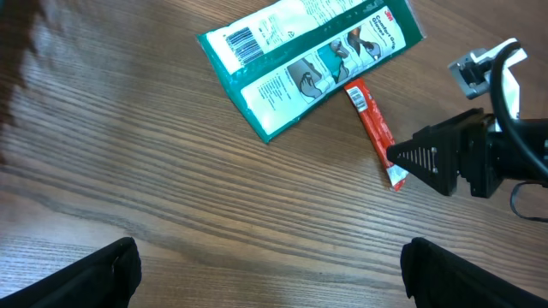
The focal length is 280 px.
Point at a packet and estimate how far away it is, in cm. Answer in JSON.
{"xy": [372, 132], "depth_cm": 36.1}
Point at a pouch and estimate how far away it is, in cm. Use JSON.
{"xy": [308, 55], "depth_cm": 33.3}
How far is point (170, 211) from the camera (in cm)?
29.8
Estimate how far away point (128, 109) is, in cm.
29.1
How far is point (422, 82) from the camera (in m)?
0.397
